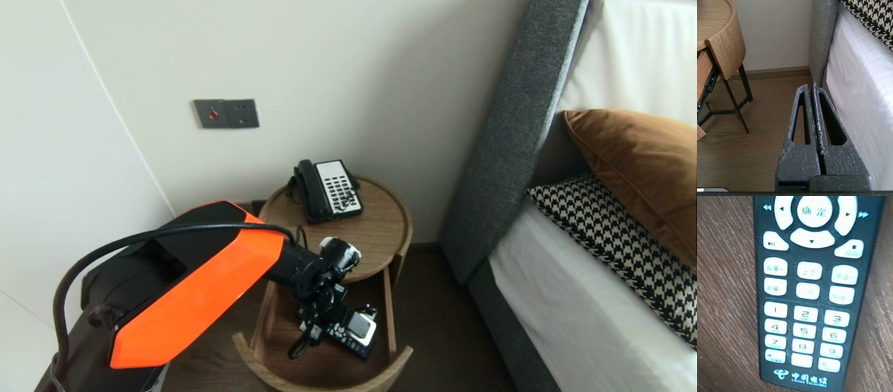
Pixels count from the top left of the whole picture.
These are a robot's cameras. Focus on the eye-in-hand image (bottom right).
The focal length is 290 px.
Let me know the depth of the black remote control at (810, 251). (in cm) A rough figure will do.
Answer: 12
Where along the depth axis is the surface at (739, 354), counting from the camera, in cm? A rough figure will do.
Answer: 20
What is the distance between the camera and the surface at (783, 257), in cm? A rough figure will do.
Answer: 13
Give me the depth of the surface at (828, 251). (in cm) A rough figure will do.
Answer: 12
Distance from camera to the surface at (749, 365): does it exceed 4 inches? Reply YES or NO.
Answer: YES
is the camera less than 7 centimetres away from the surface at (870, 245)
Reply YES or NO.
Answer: NO
